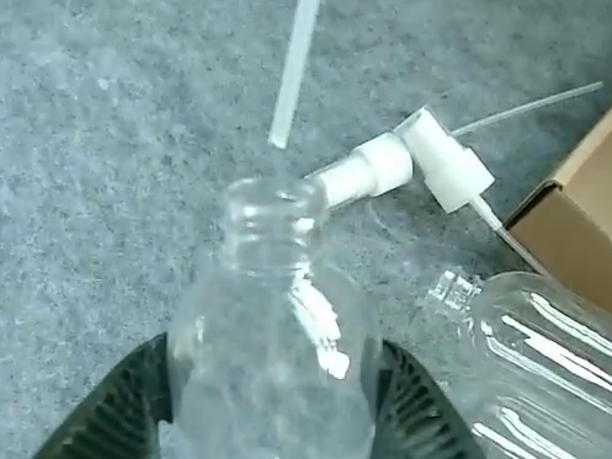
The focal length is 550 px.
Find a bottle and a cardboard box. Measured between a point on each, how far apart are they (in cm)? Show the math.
Bottle: at (276, 340), depth: about 13.0 cm
Cardboard box: at (592, 223), depth: about 19.7 cm
Gap in the image plane: about 11.4 cm
Depth gap = 19.7 - 13.0 = 6.7 cm
Straight-line distance = sqrt(gap in the image plane^2 + depth gap^2) = sqrt(11.4^2 + 6.7^2) = 13.2 cm
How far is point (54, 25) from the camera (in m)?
0.258
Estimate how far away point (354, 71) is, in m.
0.266
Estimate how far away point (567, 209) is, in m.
0.201
